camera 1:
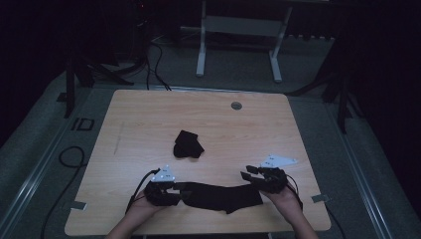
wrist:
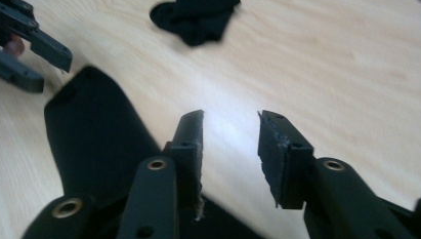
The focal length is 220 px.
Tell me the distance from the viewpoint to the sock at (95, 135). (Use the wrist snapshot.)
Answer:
It's about 203 millimeters away.
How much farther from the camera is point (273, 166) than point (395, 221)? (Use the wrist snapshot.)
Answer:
By about 35 millimeters.
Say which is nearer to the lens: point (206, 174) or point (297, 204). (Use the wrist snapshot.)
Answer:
Point (297, 204) is nearer the lens.
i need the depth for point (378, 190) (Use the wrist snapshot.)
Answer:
Looks like 158 millimeters.
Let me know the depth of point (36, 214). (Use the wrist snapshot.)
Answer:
I'd say 169 millimeters.
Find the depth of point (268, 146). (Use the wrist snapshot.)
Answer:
The depth is 90 millimeters.
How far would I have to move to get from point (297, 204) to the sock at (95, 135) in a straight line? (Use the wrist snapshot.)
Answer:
~184 millimeters
